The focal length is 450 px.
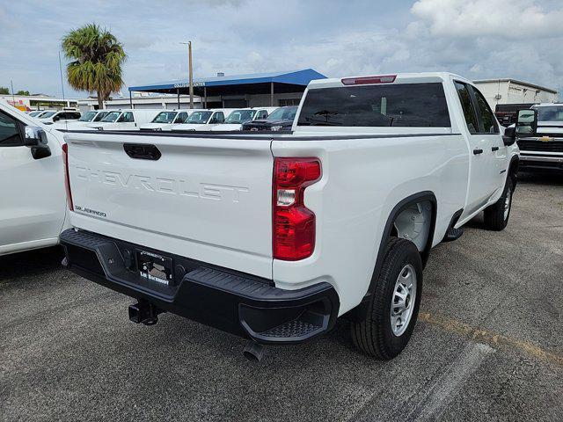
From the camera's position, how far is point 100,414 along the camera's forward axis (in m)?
2.51

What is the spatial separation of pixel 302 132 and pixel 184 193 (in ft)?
7.68

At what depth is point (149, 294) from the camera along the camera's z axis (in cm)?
253

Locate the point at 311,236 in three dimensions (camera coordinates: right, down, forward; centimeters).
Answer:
(14, 12, 207)

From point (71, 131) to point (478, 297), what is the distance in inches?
142

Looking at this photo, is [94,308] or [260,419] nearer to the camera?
[260,419]

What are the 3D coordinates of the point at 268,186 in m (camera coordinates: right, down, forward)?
(-0.06, -0.11, 2.04)

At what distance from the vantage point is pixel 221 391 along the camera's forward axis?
8.87 feet

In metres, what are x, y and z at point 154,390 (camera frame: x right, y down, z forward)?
(-0.77, 1.09, 2.71)

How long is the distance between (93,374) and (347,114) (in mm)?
3128

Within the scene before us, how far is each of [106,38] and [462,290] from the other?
35.7m

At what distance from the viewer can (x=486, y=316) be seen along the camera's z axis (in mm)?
3652

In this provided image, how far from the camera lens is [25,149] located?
14.0 feet

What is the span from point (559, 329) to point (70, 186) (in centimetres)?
379

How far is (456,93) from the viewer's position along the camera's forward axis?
4.22 metres

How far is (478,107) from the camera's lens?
483 cm

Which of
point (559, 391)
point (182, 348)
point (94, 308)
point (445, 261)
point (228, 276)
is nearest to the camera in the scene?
point (228, 276)

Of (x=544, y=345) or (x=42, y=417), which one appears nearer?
(x=42, y=417)

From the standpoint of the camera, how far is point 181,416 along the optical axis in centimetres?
249

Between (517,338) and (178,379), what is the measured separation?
8.01 feet

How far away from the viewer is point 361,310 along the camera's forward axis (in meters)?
2.59

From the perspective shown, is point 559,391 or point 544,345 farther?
point 544,345

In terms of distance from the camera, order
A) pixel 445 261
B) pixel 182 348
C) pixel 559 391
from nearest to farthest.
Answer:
1. pixel 559 391
2. pixel 182 348
3. pixel 445 261
